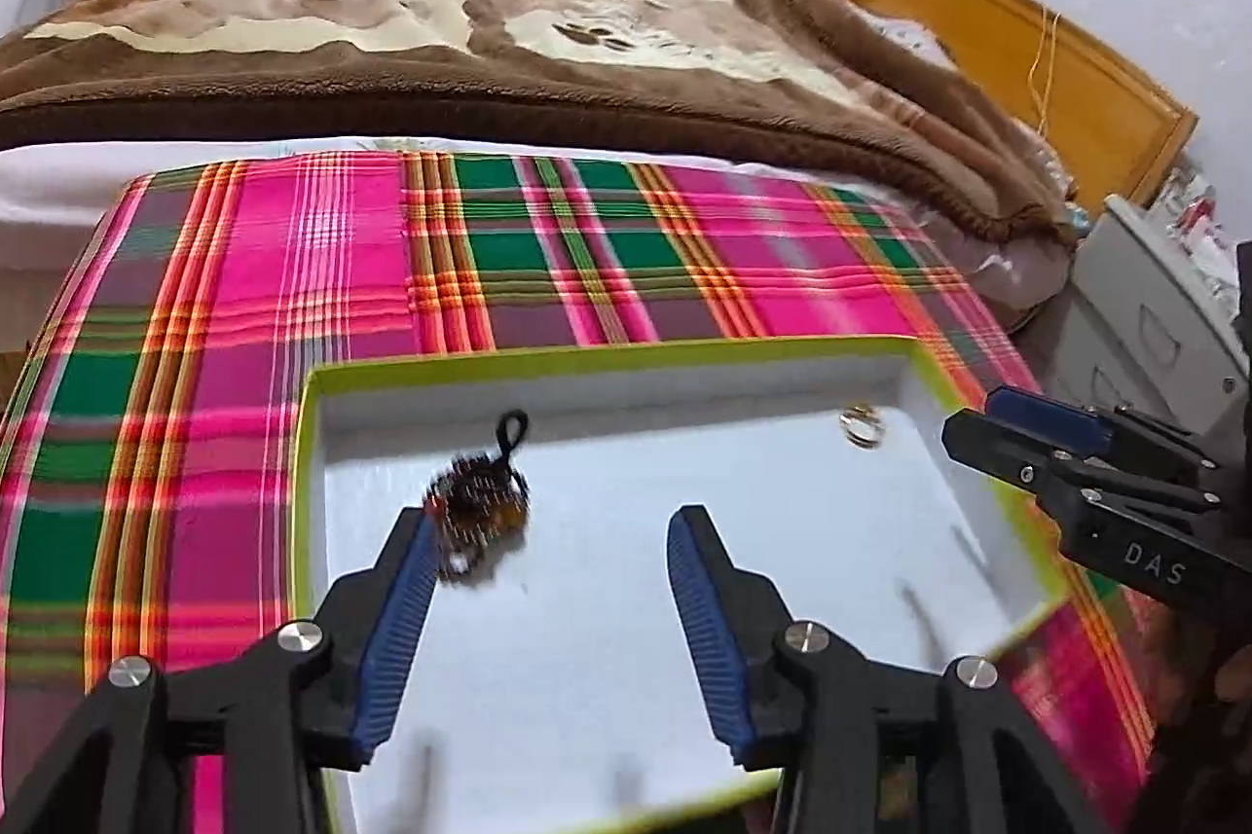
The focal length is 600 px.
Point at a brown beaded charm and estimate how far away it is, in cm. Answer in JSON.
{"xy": [474, 503], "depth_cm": 18.0}
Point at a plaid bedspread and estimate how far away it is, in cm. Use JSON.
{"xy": [128, 525], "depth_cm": 16.5}
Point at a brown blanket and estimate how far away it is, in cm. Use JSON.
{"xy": [691, 46], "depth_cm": 89.6}
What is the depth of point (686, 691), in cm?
16.5
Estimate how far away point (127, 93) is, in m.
0.38
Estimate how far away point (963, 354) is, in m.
0.32
